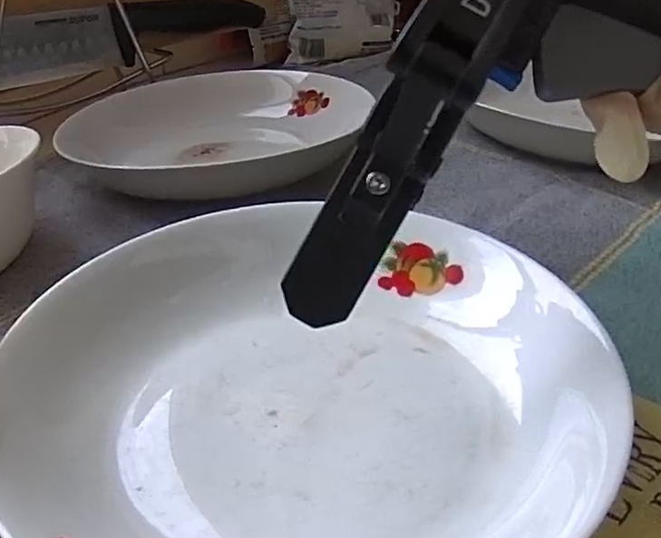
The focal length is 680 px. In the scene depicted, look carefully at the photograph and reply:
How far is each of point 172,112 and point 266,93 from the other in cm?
6.3

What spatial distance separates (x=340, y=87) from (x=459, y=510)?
31.2 centimetres

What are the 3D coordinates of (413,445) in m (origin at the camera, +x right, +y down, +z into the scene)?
(0.024, 0.049, 0.186)

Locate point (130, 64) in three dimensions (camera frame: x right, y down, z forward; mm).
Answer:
(-139, -151, 456)

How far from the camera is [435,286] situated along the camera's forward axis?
240 millimetres

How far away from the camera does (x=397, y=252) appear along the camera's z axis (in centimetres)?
24.8

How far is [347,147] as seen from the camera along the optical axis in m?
0.345

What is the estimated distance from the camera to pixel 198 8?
47.6 centimetres

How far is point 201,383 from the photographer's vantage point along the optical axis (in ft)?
0.684

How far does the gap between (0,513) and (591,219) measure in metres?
0.297

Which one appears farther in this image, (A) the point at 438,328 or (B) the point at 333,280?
(A) the point at 438,328

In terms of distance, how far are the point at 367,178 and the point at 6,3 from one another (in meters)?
0.364

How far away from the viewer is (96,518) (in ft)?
0.504

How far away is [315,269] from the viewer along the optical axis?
0.158m

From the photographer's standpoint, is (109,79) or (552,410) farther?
(109,79)

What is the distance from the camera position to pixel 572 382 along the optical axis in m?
0.183

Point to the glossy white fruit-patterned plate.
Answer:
(297,433)

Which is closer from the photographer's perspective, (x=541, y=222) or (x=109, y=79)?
(x=541, y=222)
